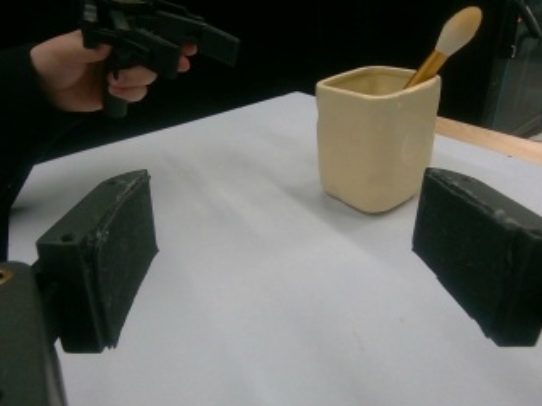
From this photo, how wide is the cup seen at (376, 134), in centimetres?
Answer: Around 10.1 cm across.
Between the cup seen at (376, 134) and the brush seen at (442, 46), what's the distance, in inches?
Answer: Roughly 3.6 in.
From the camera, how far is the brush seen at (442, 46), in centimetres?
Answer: Roughly 29.3 cm from the viewpoint.
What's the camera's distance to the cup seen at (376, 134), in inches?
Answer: I'd say 11.3 in.
